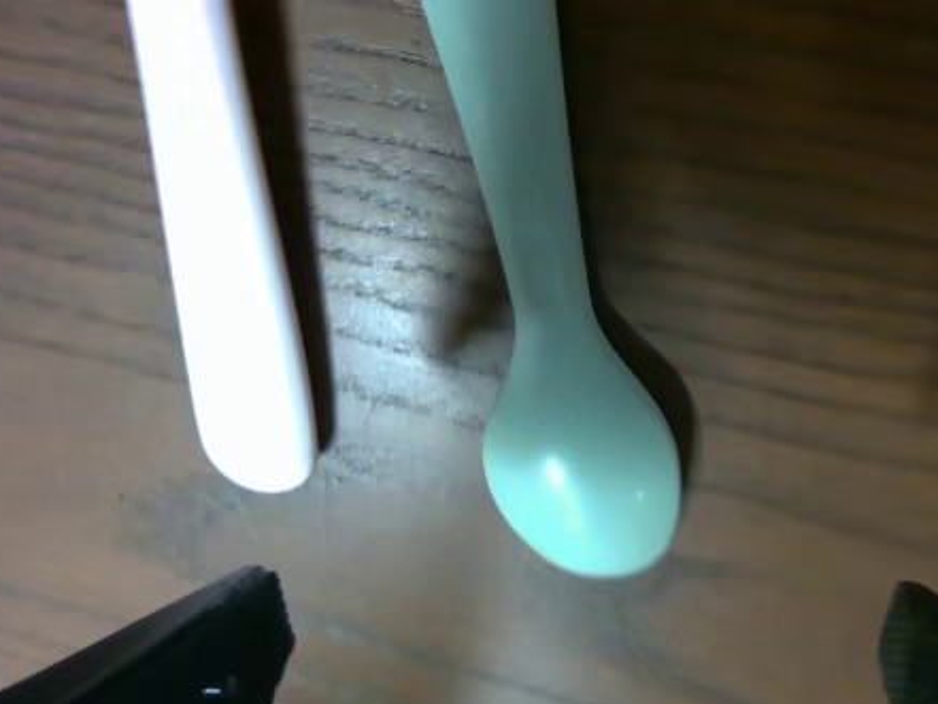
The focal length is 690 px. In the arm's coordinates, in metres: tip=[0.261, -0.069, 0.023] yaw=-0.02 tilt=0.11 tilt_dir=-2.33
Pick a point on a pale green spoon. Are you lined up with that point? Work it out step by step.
Pale green spoon: at (583, 466)
Where the gripper would land: (586, 501)
Gap right in the image ≈ -0.001 m
Gap up in the image ≈ 0.007 m
Image right, in the arm's axes = (cos(yaw), sin(yaw)) = (cos(-0.02), sin(-0.02)) = (1.000, -0.020)
Image up, in the arm's axes = (-sin(yaw), cos(yaw)) = (0.020, 1.000)
Move = gap right × image right + gap up × image up = -0.001 × (1.000, -0.020) + 0.007 × (0.020, 1.000) = (-0.001, 0.007) m
Goal = tip + move = (0.261, -0.069) + (-0.001, 0.007) = (0.260, -0.062) m
Distance to move = √((-0.001)² + 0.007²) = 0.007 m
Lined up (within 0.02 m)? 0.007 < 0.02, so yes
